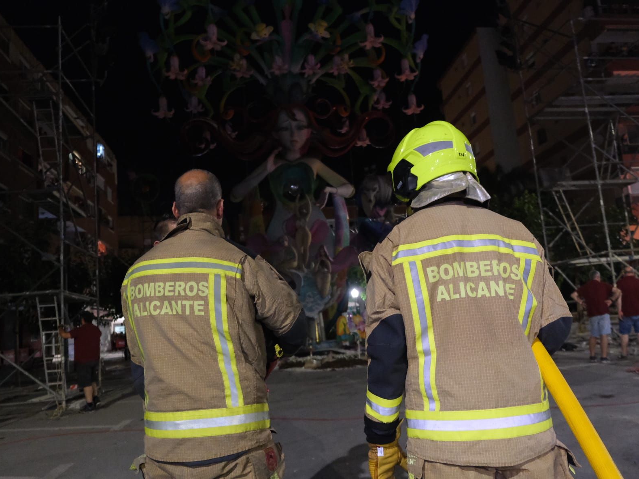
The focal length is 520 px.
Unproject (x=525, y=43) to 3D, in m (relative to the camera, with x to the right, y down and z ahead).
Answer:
(5.61, -5.35, 14.12)

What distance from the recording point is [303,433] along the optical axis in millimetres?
5988

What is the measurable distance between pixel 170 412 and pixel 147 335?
330 millimetres

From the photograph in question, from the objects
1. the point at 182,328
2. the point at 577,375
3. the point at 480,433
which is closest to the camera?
the point at 480,433

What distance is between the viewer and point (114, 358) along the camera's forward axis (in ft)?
90.9

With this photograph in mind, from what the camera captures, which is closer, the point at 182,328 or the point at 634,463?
the point at 182,328

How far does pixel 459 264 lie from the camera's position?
1.87 meters

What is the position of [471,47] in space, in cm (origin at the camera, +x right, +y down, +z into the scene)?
(1209, -1529, 4139)

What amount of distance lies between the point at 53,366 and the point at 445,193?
74.2ft

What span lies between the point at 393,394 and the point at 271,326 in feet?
2.17

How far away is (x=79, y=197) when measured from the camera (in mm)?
26860

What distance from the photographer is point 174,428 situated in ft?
6.94

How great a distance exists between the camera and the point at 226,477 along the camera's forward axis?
2.08m

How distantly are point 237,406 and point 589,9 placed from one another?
27.6 m

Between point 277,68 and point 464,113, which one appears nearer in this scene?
point 277,68

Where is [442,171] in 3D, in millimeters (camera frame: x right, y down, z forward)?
(484, -268, 2045)

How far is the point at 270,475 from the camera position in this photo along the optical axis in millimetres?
2180

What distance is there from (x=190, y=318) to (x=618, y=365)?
9293 mm

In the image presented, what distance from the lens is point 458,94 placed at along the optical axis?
147 ft

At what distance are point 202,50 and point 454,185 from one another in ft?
50.5

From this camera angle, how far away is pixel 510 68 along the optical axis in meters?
12.0

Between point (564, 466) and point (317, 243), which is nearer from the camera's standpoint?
point (564, 466)

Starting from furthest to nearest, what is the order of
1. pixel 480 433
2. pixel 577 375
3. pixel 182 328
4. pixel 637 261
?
pixel 637 261 > pixel 577 375 > pixel 182 328 > pixel 480 433
